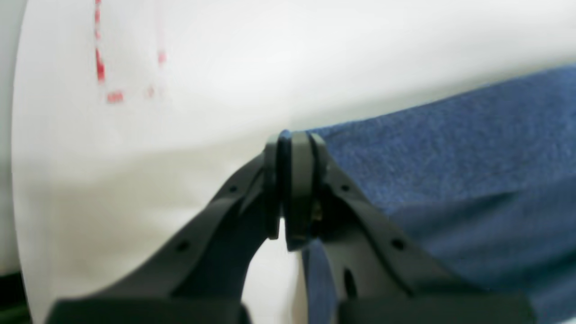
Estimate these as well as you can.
### Between point x=172, y=117 and point x=475, y=145, which is further from where the shot was taken?
point x=172, y=117

### Need depth of point x=263, y=93 from the camera. (in centimetres) Leave out the unit.
23

### Where along the depth axis is point x=226, y=13, counting from the camera? (in centimetres) Leave out the unit.
24

### If I'm looking through this camera, how far away is point x=349, y=62? (in centimetres) Leave out the unit.
21

### Is point x=371, y=41 nearer than 40 cm to the camera or not? Write 1 for yes and 0 for no.
1

### How far off is point x=265, y=113 from whoever took this picture? (in centimetres) Leave out the unit.
23

